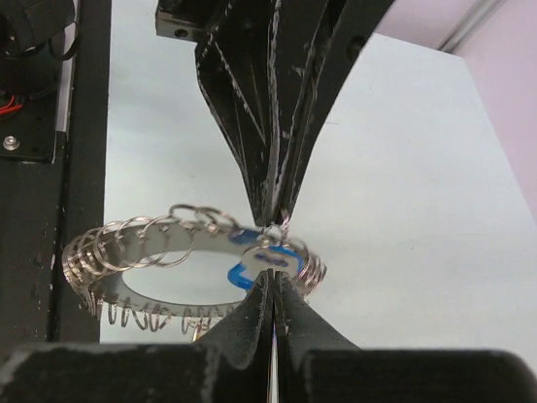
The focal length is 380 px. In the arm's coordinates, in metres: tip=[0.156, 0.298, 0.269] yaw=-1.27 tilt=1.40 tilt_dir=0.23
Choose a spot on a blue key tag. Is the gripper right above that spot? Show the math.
Blue key tag: pixel (258, 259)
Going straight down, the gripper lands at: (177, 373)
Offset right in the image ≈ 0.003 m
Offset up in the image ≈ 0.020 m
Image right, in the arm's axes = (cos(yaw), sin(yaw)) = (cos(-1.27), sin(-1.27)) = (0.296, -0.955)
Image up, in the arm's axes = (-sin(yaw), cos(yaw)) = (0.955, 0.296)
Move = offset right × image right + offset up × image up = 0.003 × (0.296, -0.955) + 0.020 × (0.955, 0.296) = (0.020, 0.003) m
New position = tip + move = (0.156, 0.298) + (0.020, 0.003) = (0.176, 0.301) m
Distance to move = √(0.020² + 0.003²) = 0.02022 m
Lined up (within 0.02 m)? 0.02022 ≥ 0.02, so no
